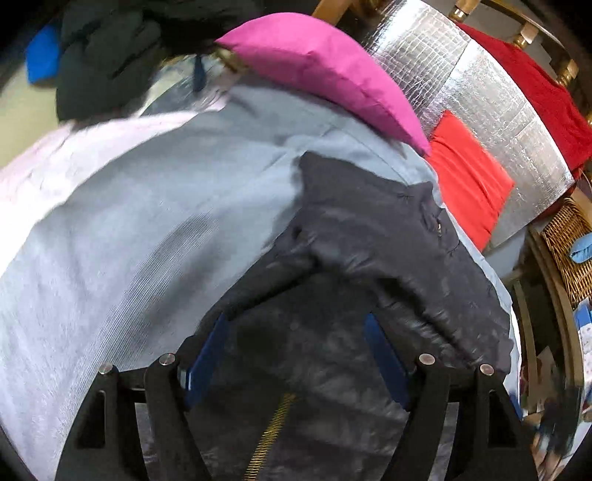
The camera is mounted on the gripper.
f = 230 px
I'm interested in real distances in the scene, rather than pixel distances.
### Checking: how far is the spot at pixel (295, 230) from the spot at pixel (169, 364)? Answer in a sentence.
It comes to 0.168 metres.

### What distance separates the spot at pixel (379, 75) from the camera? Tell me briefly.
About 0.284 metres from the camera.

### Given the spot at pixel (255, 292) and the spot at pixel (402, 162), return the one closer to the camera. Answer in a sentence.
The spot at pixel (255, 292) is closer.

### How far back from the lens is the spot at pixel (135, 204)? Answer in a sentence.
It's 0.191 metres away.

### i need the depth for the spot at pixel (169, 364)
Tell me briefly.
0.067 metres or so.

